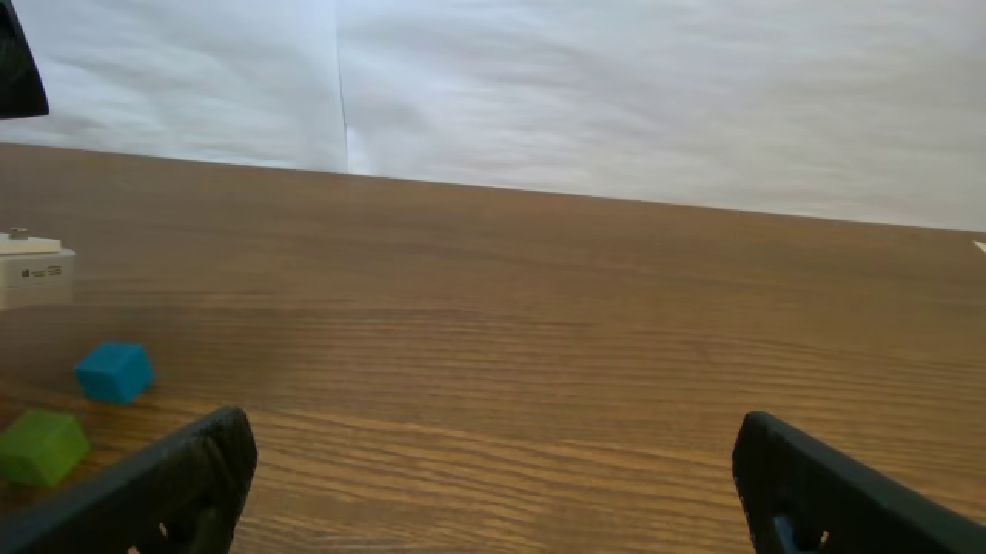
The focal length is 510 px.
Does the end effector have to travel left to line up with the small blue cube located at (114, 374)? yes
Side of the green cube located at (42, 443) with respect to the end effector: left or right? left
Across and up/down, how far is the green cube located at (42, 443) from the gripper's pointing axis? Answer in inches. To center the green cube located at (42, 443) on the tool axis, the gripper moves 9.1 in to the left and 4.7 in down.
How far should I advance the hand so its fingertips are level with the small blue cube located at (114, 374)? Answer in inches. Around 6.3 in to go.
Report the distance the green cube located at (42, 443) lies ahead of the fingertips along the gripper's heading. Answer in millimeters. 108 mm in the pointing direction.
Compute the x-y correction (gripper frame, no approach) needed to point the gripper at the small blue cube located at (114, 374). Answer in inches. The gripper should go 9.0 in to the left and 4.6 in down.
